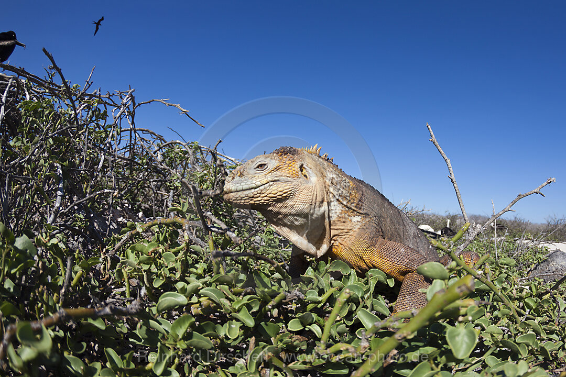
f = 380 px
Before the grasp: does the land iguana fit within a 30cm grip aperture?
yes

